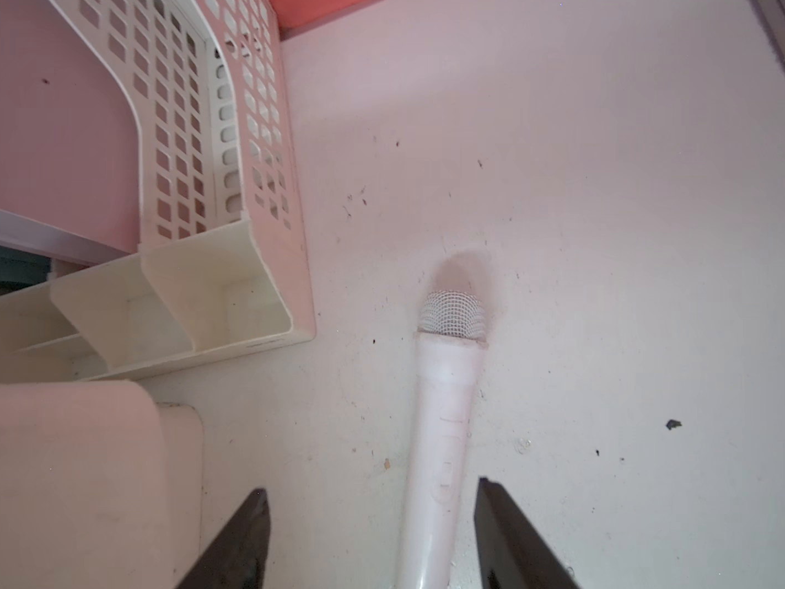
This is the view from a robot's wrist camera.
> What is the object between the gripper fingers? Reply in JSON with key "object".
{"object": "white microphone"}
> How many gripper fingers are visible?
Two fingers
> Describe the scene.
A pale, speckled surface is seen from above, with a white object with a mesh head lying between two dark gripper fingers. On the left are a cream plastic organizer with compartments and perforated sides, and a pale rounded object below it. Part of something red shows at the top edge.
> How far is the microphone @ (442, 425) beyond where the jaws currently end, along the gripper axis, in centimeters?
10.9
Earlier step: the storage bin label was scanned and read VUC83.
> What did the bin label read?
The bin label read VUC83.
